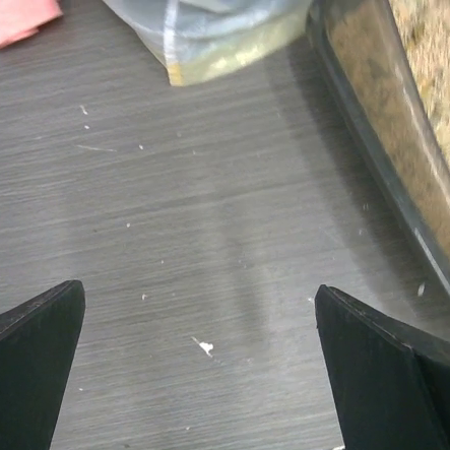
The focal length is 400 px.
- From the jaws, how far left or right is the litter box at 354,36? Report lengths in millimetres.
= right: 107
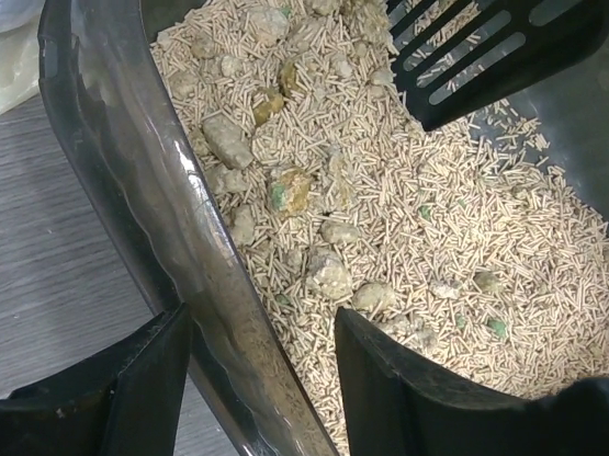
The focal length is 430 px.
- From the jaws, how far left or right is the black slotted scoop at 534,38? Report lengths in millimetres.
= right: 105
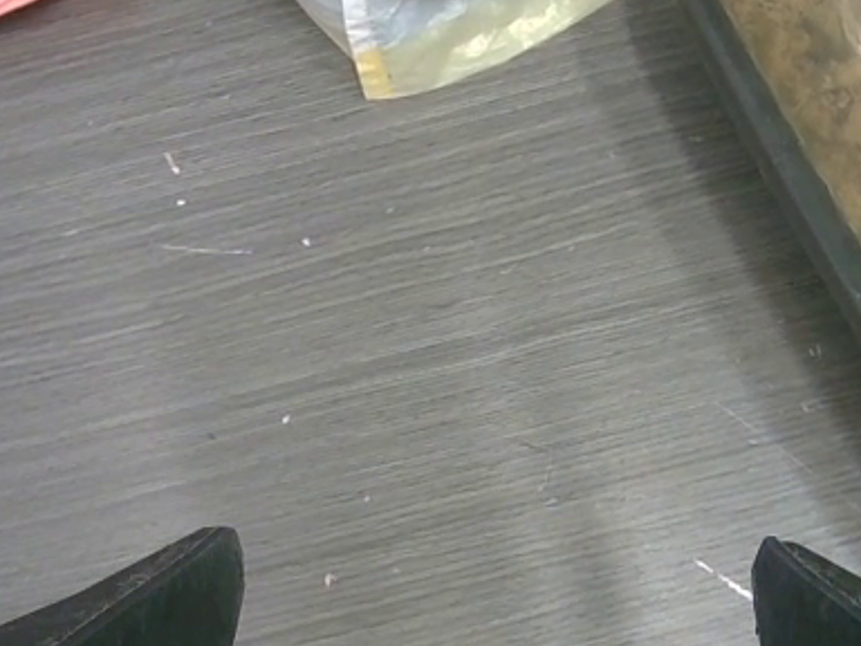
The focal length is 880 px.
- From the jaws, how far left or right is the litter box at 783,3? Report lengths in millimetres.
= right: 87
